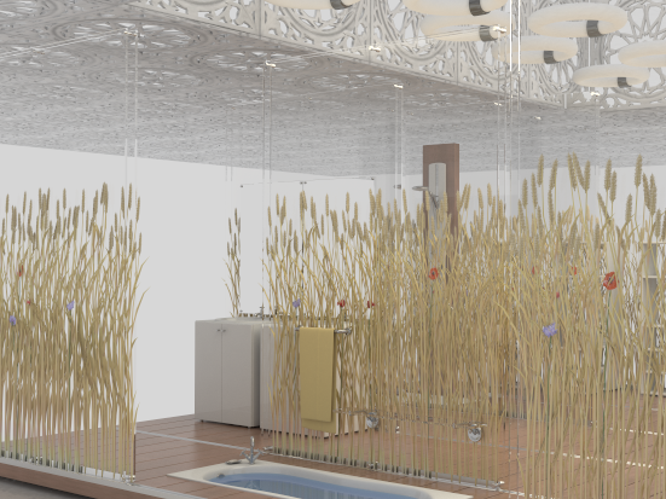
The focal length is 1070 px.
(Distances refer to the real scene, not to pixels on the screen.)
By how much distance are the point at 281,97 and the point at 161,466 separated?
249 centimetres

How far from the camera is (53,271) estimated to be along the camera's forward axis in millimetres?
6526

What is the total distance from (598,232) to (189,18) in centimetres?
353

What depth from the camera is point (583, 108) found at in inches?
169

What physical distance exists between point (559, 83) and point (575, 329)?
100cm

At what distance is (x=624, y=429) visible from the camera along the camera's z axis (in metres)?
4.17

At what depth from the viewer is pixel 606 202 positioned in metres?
4.23

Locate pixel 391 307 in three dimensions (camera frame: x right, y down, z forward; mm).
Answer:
(348, 349, 6446)

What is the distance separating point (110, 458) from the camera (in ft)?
20.2

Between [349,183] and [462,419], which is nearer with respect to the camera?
[462,419]

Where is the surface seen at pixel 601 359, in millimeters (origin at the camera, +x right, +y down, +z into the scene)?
(1059, 434, 4235)

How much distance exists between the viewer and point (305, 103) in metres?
6.90

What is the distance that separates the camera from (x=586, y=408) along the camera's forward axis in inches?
168

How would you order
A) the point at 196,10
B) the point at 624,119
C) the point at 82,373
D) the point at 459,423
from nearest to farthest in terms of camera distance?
1. the point at 624,119
2. the point at 459,423
3. the point at 82,373
4. the point at 196,10

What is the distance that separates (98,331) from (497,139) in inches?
100

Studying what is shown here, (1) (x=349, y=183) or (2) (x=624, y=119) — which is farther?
(1) (x=349, y=183)

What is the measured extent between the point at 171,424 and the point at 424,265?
9.82 ft

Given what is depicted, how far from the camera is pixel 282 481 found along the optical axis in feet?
21.1

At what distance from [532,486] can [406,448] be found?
1.99 m

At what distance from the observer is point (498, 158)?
5994 mm

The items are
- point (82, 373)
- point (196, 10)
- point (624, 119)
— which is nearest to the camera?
point (624, 119)

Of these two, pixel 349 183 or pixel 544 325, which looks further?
pixel 349 183

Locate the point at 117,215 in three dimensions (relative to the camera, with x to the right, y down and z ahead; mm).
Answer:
(-1235, -194, 6144)
